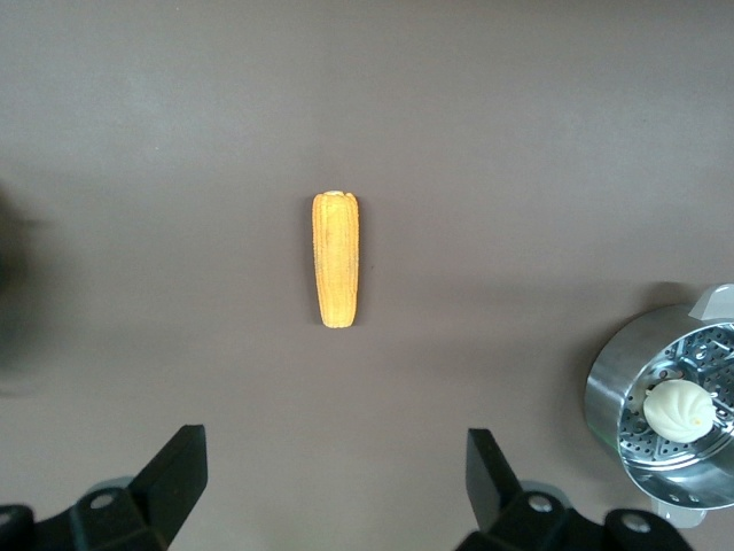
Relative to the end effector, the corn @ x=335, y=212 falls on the left.
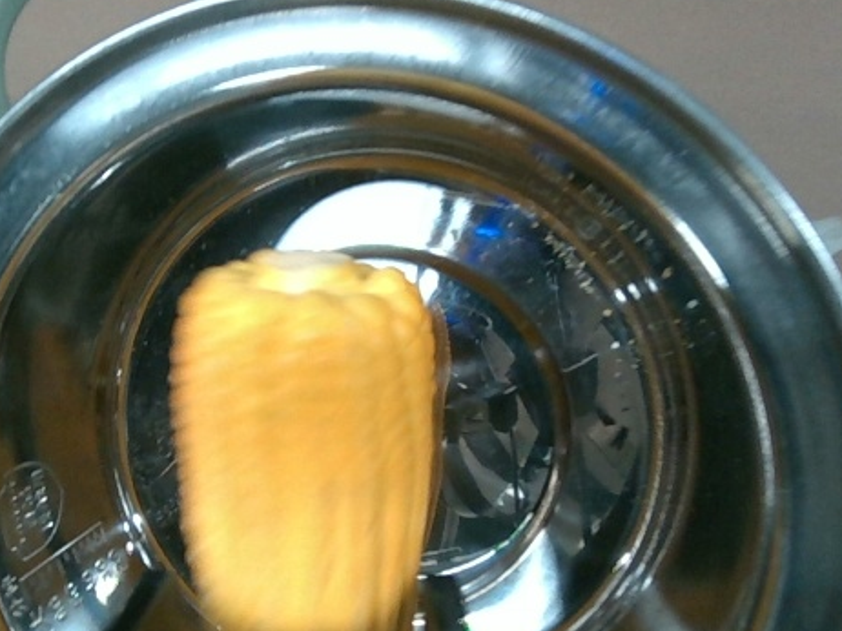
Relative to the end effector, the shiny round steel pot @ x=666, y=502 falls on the right.
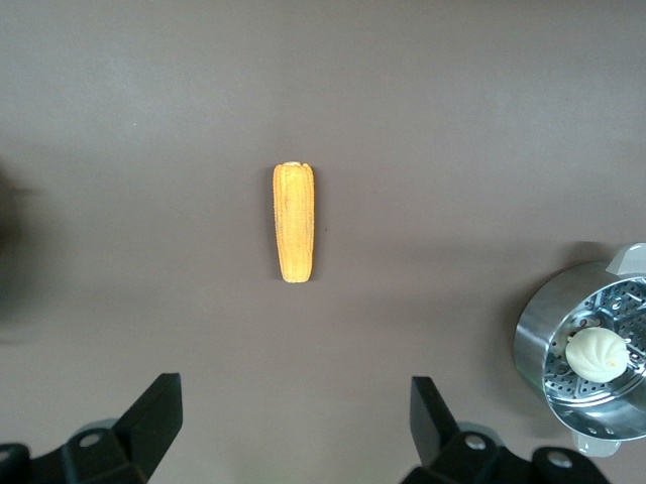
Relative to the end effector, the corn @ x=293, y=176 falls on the left.
